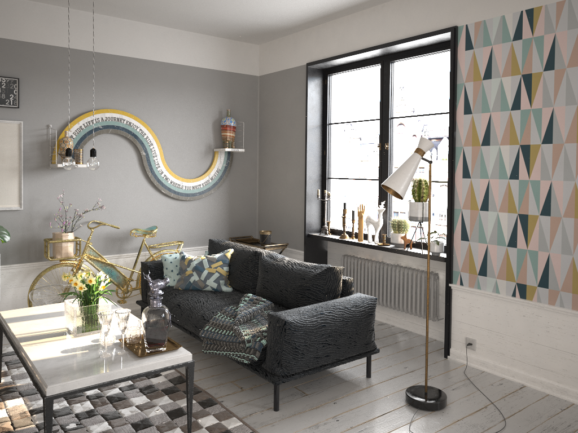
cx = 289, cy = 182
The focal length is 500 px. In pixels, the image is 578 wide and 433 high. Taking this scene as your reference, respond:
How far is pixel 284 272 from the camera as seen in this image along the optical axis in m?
3.88

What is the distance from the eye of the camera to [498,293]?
3.66 metres

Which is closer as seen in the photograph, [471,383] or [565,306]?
[565,306]

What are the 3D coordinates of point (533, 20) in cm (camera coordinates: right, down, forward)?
(169, -112, 344)

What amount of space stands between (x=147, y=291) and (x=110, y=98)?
1.95 m

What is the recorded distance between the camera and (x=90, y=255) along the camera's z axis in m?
4.76

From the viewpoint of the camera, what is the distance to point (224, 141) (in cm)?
561

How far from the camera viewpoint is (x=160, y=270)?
4701 mm

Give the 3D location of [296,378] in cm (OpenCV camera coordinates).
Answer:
(4, 122, 309)

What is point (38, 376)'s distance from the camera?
2350mm

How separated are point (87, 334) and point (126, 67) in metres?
3.06

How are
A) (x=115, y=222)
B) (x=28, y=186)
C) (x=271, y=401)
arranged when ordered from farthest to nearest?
(x=115, y=222) → (x=28, y=186) → (x=271, y=401)

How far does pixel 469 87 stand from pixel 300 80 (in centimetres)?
210

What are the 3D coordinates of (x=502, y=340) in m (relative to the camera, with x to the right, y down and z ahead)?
(1.55, 1.16, 3.64)

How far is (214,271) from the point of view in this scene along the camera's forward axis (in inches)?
172

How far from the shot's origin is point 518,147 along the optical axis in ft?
11.6

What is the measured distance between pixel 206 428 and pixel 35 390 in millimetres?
1278

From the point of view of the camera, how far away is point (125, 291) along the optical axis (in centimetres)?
495

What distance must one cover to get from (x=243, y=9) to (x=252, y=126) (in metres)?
1.64

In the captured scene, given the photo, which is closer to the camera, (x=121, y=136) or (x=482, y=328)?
(x=482, y=328)

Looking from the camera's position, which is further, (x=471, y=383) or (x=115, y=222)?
(x=115, y=222)

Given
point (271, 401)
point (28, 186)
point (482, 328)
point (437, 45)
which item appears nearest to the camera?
point (271, 401)

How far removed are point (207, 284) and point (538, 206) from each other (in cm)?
269
